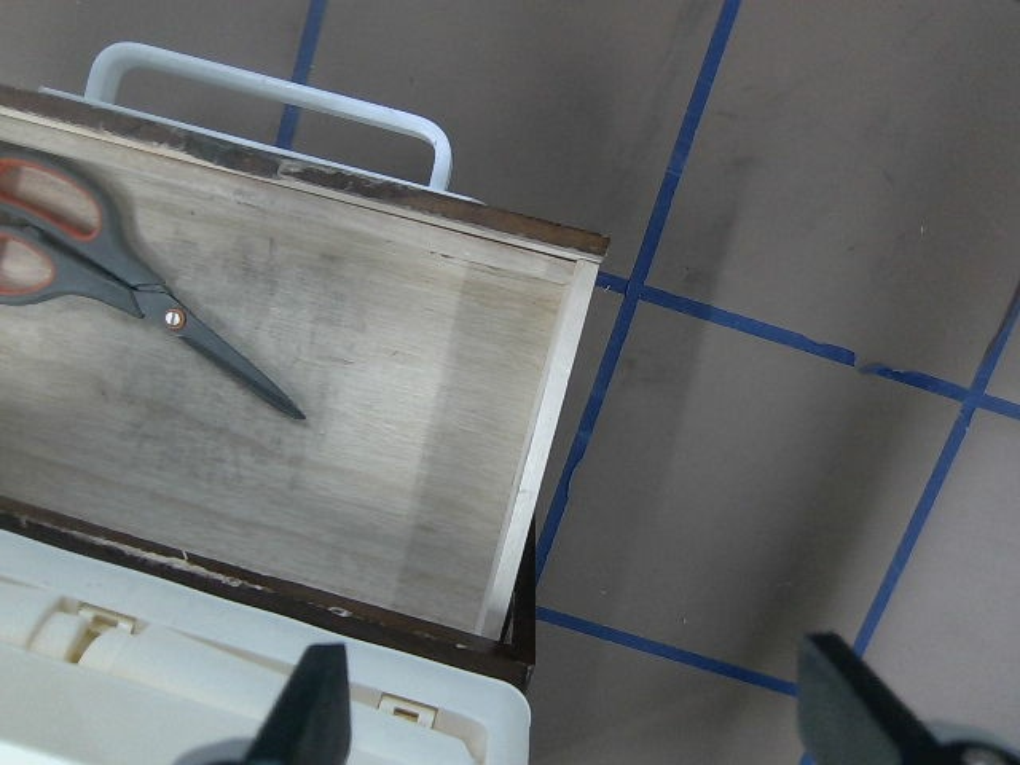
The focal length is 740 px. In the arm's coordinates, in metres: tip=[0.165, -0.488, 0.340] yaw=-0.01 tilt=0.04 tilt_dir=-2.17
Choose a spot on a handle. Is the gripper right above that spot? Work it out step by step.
Handle: at (43, 192)
Spot straight below the gripper: (551, 460)
Error right in the picture ≈ -0.249 m
Error up in the picture ≈ 0.130 m
Picture right, in the arm's axes = (cos(yaw), sin(yaw)) = (cos(-0.01), sin(-0.01)) = (1.000, -0.010)
Picture up, in the arm's axes = (-sin(yaw), cos(yaw)) = (0.010, 1.000)
Move = error right × picture right + error up × picture up = -0.249 × (1.000, -0.010) + 0.130 × (0.010, 1.000) = (-0.248, 0.132) m
Goal = tip + move = (0.165, -0.488) + (-0.248, 0.132) = (-0.083, -0.356) m
Distance to move = √((-0.248)² + 0.132²) = 0.281 m
Lined up (within 0.02 m)? 0.281 ≥ 0.02, so no
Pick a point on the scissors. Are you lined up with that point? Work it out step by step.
Scissors: at (66, 246)
Spot straight below the gripper: (551, 460)
Error right in the picture ≈ -0.237 m
Error up in the picture ≈ 0.103 m
Picture right, in the arm's axes = (cos(yaw), sin(yaw)) = (cos(-0.01), sin(-0.01)) = (1.000, -0.010)
Picture up, in the arm's axes = (-sin(yaw), cos(yaw)) = (0.010, 1.000)
Move = error right × picture right + error up × picture up = -0.237 × (1.000, -0.010) + 0.103 × (0.010, 1.000) = (-0.236, 0.105) m
Goal = tip + move = (0.165, -0.488) + (-0.236, 0.105) = (-0.071, -0.383) m
Distance to move = √((-0.236)² + 0.105²) = 0.258 m
Lined up (within 0.02 m)? 0.258 ≥ 0.02, so no
